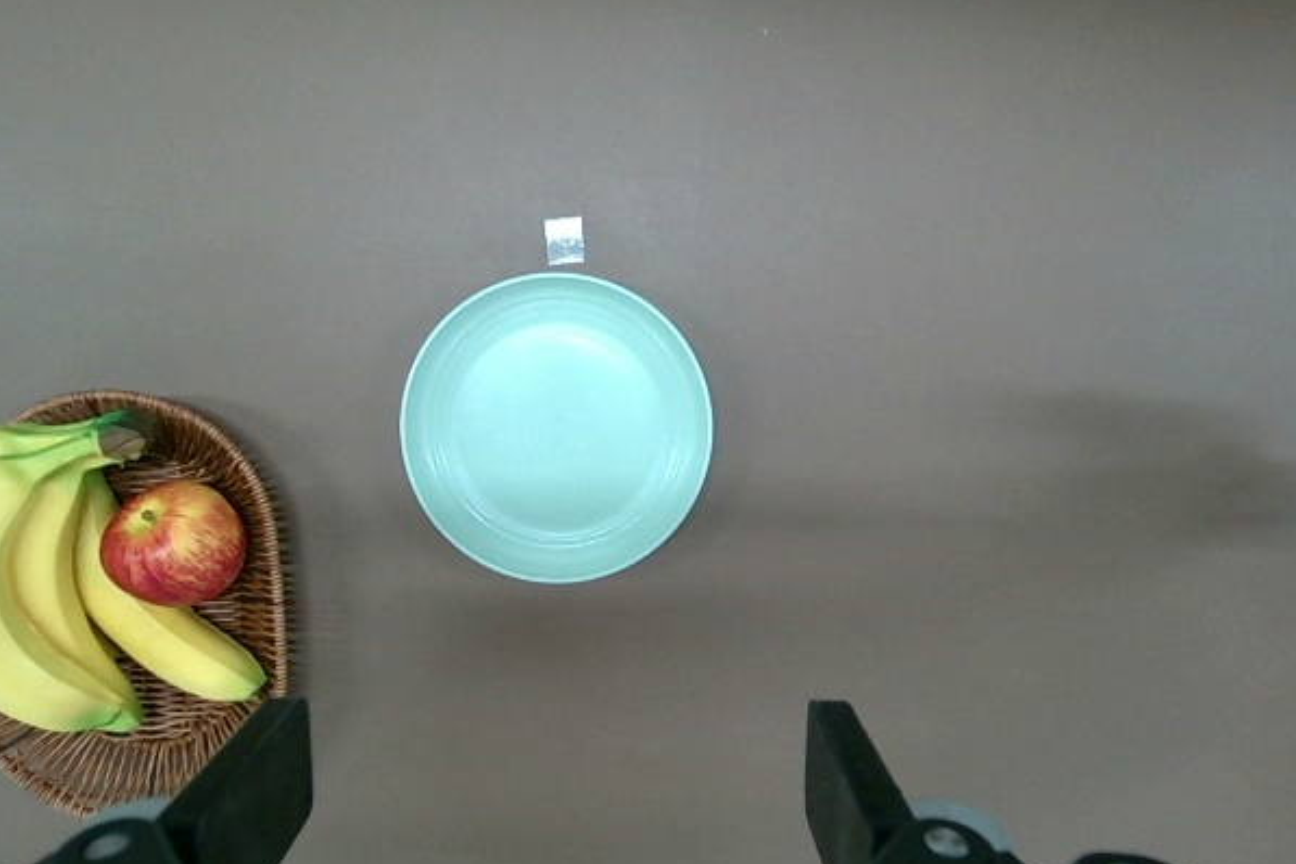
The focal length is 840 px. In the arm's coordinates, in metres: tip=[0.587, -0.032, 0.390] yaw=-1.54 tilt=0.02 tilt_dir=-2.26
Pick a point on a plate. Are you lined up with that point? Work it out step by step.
Plate: pixel (554, 428)
Spot straight below the gripper: (590, 436)
Offset right in the image: about -0.024 m
Offset up in the image: about 0.006 m
Image right, in the arm's axes = (cos(yaw), sin(yaw)) = (cos(-1.54), sin(-1.54)) = (0.031, -1.000)
Image up, in the arm's axes = (-sin(yaw), cos(yaw)) = (1.000, 0.031)
Move = offset right * image right + offset up * image up = -0.024 * (0.031, -1.000) + 0.006 * (1.000, 0.031) = (0.005, 0.024) m
New position = tip + move = (0.587, -0.032) + (0.005, 0.024) = (0.592, -0.008) m
Length of the move = sqrt(0.005^2 + 0.024^2) = 0.025 m
Lined up (within 0.02 m)? 0.025 >= 0.02, so no
